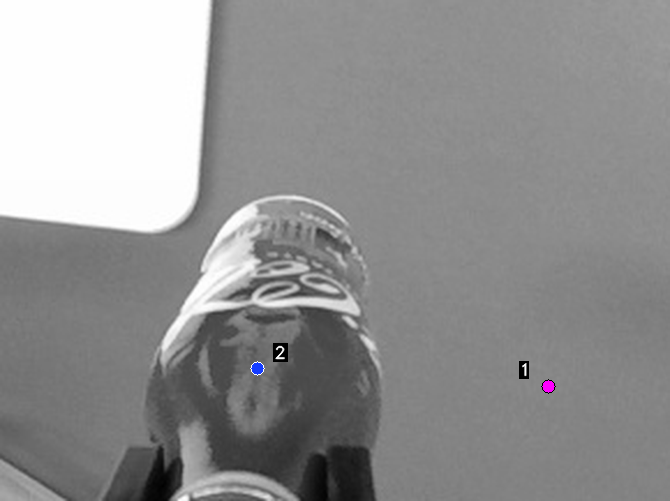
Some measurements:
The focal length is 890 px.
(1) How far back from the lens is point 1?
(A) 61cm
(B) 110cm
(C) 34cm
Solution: (A) 61cm
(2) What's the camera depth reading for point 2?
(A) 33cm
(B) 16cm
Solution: (B) 16cm
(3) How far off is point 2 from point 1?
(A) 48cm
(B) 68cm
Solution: (A) 48cm
